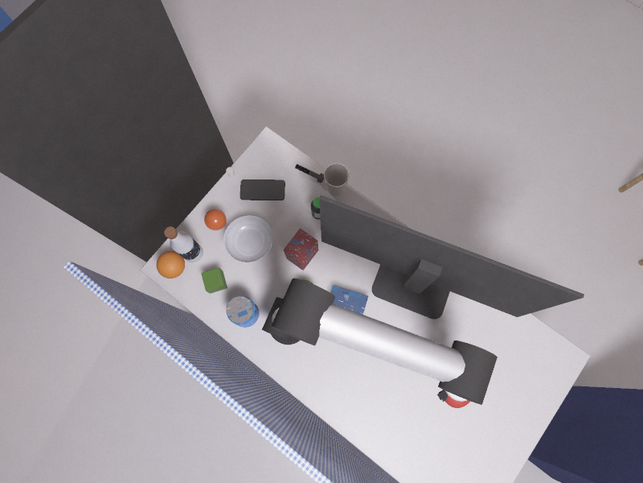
Comparing the jar near (242,311) with the surface at (403,217), the nearer to the camera is the jar near (242,311).
From where the picture was taken, the block near (214,280) is about 1.41m away.
From the viewpoint of this photo, the box near (350,299) is 1.41m away.
The box near (350,299) and the surface at (403,217) are 1.12m apart.
The direct distance between the jar near (242,311) and the phone near (262,190) works out to 0.41m.
